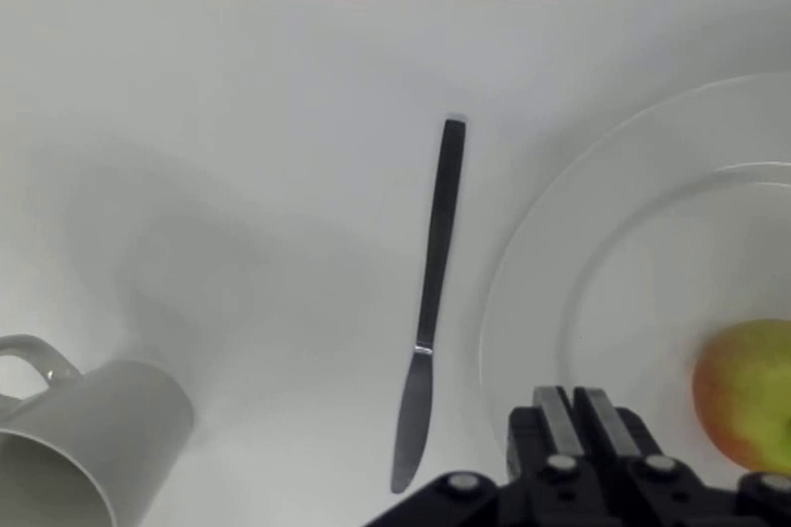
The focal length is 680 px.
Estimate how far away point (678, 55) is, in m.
0.30
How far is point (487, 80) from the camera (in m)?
0.31
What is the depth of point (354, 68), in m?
0.31
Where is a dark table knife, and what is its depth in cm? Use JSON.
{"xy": [417, 393], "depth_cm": 36.7}
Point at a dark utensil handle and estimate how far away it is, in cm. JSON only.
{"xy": [452, 131], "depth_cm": 32.0}
